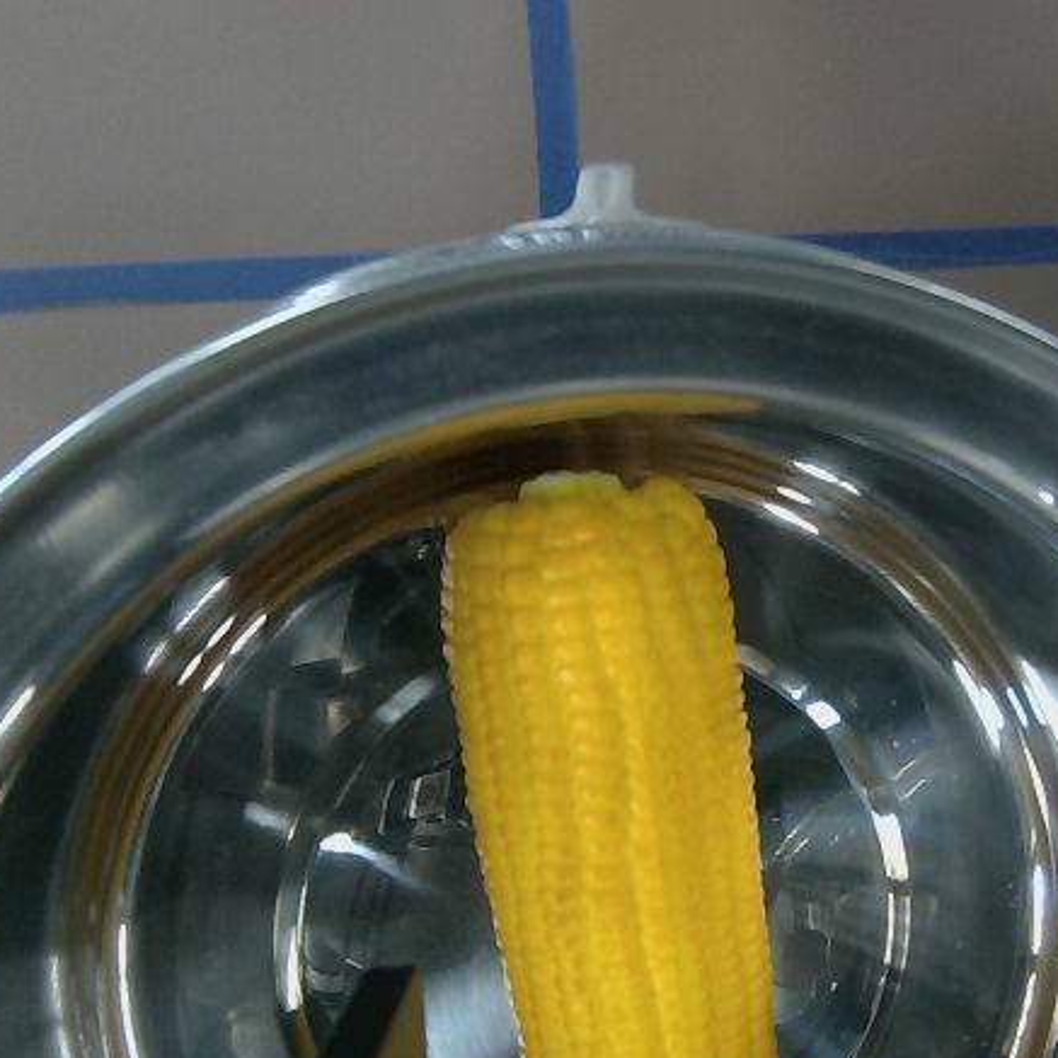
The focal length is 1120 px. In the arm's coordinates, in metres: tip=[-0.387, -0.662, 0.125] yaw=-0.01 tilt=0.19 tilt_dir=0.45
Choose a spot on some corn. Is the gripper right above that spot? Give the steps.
Corn: pixel (596, 679)
Where the gripper would land: (715, 925)
Offset right in the picture ≈ -0.019 m
Offset up in the picture ≈ 0.042 m
Picture right, in the arm's axes = (cos(yaw), sin(yaw)) = (cos(-0.01), sin(-0.01)) = (1.000, -0.010)
Picture up, in the arm's axes = (-sin(yaw), cos(yaw)) = (0.010, 1.000)
Move = offset right × picture right + offset up × picture up = -0.019 × (1.000, -0.010) + 0.042 × (0.010, 1.000) = (-0.019, 0.042) m
Target = tip + move = (-0.387, -0.662) + (-0.019, 0.042) = (-0.406, -0.620) m
Length of the move = √((-0.019)² + 0.042²) = 0.046 m
Lined up (within 0.02 m)? 0.046 ≥ 0.02, so no
